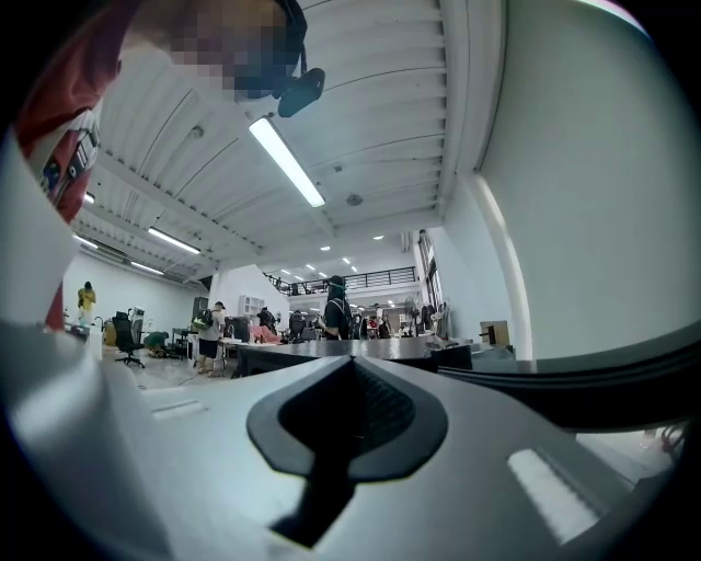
From the lens, the spot at column 381, row 231 is about 2.75m away.
From the lens, the spot at column 506, row 305 is about 1.07m away.
From the lens, the spot at column 409, row 286 is about 4.62m away.
From the lens, the spot at column 390, row 286 is about 4.75m away.
